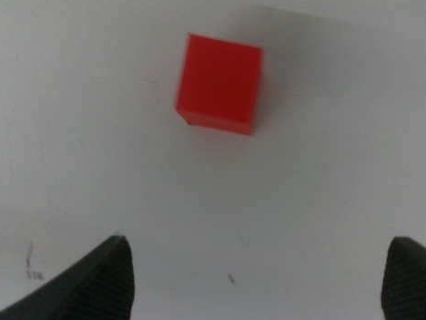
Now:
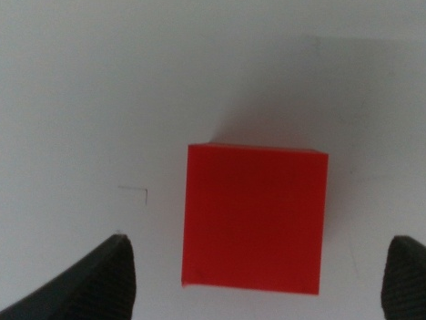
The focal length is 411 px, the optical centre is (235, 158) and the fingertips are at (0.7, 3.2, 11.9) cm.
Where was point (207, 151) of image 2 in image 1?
[201, 39]
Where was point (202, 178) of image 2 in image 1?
[196, 53]
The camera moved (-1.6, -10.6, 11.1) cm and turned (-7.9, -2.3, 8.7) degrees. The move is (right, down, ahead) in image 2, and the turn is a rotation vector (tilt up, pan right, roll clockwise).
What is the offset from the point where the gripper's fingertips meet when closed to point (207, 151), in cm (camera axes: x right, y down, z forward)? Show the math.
In image 1: (201, 39)
Lens distortion: small
With the camera's turn undone = (201, 39) rotated by (7.9, 2.3, -8.7) degrees = (193, -19)
Parallax in y = -19 - 151 = -170 px
Pixels from centre = -19 - 158 = -177 px
Depth = (focal length * move down - pixels from centre * move ahead) / parallax = (411 * (-10.6) - (-177) * 11.1) / (-170) = (-4356.6 - (-1964.7)) / (-170) = -2391.9 / (-170) = 14.1 cm
Right of the camera = (x - centre x) * depth / focal length = (207 - 235) * 14.1 / 411 = -1.0 cm
Down from the camera = (y - centre y) * depth / focal length = (151 - 158) * 14.1 / 411 = -0.2 cm
From the fingertips = (right, down, depth) - fingertips = (-1.0, -0.2, 14.1) - (0.7, 3.2, 11.9) = (-1.7, -3.4, 2.2) cm
If I closed now, would that point be between the fingertips? no
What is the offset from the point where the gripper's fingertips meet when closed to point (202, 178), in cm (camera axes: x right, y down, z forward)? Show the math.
In image 1: (196, 53)
Lens distortion: small
With the camera's turn undone = (196, 53) rotated by (7.9, 2.3, -8.7) degrees = (191, -3)
Parallax in y = -3 - 178 = -181 px
Pixels from centre = -3 - 158 = -161 px
Depth = (focal length * move down - pixels from centre * move ahead) / parallax = (411 * (-10.6) - (-161) * 11.1) / (-181) = (-4356.6 - (-1787.1)) / (-181) = -2569.5 / (-181) = 14.2 cm
Right of the camera = (x - centre x) * depth / focal length = (202 - 235) * 14.2 / 411 = -1.1 cm
Down from the camera = (y - centre y) * depth / focal length = (178 - 158) * 14.2 / 411 = 0.7 cm
From the fingertips = (right, down, depth) - fingertips = (-1.1, 0.7, 14.2) - (0.7, 3.2, 11.9) = (-1.8, -2.5, 2.3) cm
If I closed now, would that point be between the fingertips? no
